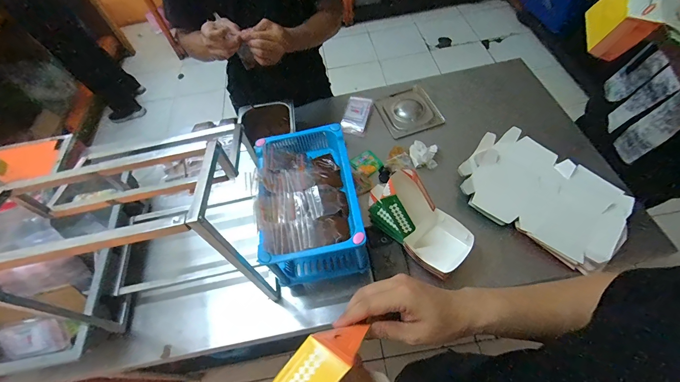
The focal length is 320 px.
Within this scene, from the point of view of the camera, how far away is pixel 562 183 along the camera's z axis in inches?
29.23

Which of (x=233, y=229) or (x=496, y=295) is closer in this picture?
(x=496, y=295)

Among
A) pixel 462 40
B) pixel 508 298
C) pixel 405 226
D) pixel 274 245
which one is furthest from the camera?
pixel 462 40

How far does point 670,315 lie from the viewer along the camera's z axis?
1.036 ft

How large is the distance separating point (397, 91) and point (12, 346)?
1139 millimetres

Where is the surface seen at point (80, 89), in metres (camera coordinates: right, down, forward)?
(-1.662, -0.648, 2.026)

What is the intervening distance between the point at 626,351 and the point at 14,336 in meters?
1.07

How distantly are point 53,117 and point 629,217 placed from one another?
8.349 feet

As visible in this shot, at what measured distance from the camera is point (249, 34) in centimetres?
71.0

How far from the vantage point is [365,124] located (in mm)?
947

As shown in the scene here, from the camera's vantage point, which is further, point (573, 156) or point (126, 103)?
point (126, 103)

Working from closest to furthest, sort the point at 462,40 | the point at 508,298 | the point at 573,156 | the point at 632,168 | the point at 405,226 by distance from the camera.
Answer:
the point at 508,298, the point at 405,226, the point at 632,168, the point at 573,156, the point at 462,40

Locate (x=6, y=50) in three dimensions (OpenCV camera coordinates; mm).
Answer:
(-1781, -749, 1690)

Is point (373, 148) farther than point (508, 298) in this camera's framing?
Yes

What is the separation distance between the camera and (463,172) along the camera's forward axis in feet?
2.62

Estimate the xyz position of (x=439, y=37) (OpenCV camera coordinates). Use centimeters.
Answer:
(75.3, -116.0, 238.9)

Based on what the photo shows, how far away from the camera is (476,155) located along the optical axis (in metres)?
0.81

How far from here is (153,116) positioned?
2.35 metres

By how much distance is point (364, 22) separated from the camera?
2582 mm

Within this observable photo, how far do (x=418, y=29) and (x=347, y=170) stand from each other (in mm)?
2165

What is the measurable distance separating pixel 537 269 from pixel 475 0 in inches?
88.71

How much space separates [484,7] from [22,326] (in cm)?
276.1

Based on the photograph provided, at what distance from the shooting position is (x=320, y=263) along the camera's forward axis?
28.24 inches
